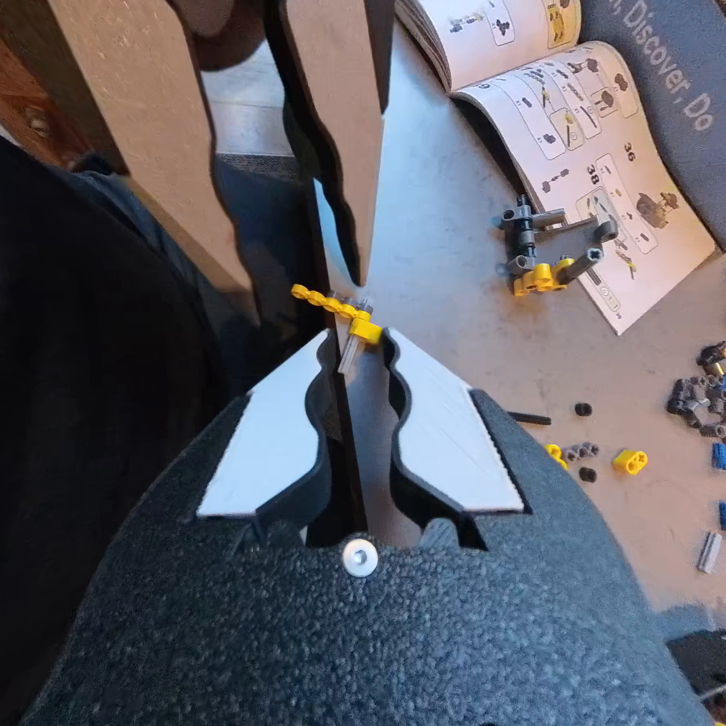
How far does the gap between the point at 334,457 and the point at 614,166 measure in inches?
10.24

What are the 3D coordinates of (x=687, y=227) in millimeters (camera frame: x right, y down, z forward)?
(231, -96, 216)

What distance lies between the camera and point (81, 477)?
9.8 cm

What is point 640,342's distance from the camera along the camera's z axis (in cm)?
18.9

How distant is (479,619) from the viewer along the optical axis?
4.5 cm

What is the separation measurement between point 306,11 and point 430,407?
114mm

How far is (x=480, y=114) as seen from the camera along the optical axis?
0.634 ft

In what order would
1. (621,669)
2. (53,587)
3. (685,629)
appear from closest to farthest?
(621,669), (53,587), (685,629)

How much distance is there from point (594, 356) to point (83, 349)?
246 millimetres

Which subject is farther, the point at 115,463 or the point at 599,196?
the point at 599,196

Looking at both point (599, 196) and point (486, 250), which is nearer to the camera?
point (486, 250)

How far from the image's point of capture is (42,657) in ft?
0.341

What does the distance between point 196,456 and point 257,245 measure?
122 millimetres

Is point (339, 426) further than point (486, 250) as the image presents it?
No

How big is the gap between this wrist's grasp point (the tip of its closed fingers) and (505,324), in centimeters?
8.2

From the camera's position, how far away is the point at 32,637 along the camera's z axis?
98 millimetres

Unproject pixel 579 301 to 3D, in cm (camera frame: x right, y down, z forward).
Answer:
(13.1, -3.7, 18.4)

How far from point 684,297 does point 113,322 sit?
32.9cm

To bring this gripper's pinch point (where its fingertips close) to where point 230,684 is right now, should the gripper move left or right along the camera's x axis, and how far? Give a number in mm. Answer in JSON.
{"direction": "left", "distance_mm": 16}

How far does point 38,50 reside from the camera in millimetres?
65

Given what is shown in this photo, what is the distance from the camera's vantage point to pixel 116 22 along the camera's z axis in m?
0.068

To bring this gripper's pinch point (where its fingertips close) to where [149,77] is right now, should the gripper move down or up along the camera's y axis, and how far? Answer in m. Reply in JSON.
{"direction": "up", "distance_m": 0.056}

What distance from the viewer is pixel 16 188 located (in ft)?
0.365

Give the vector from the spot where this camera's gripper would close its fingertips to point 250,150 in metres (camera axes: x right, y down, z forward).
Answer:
(-0.316, -0.583, 0.704)

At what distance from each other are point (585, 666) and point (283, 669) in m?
0.040

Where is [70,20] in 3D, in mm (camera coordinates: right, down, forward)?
(-63, -73, 65)

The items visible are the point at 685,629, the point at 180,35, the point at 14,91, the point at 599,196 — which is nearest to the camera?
the point at 180,35
